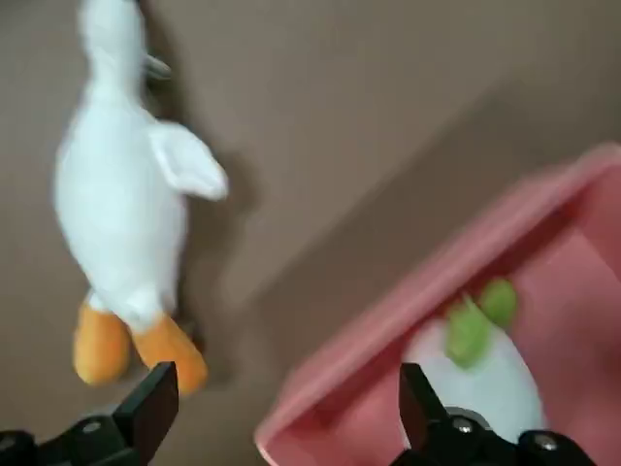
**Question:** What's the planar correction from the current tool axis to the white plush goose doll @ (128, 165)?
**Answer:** 5.3 inches to the left, 3.6 inches up

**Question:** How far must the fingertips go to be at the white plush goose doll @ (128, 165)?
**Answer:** 8.6 inches

